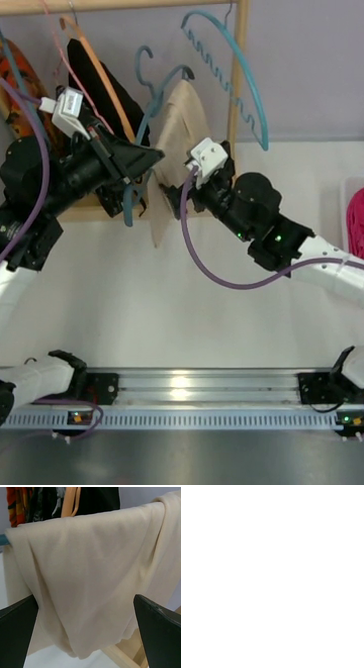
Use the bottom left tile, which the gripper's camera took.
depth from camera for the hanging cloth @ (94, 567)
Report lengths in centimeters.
Approximately 13.7 cm.
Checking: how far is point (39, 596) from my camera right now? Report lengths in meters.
Estimated at 0.122 m.
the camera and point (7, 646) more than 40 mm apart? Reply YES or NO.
YES
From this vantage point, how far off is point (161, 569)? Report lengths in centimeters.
I'd estimate 19.1 cm.
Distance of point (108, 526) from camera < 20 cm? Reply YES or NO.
YES
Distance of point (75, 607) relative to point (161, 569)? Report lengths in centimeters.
approx 11.4 cm
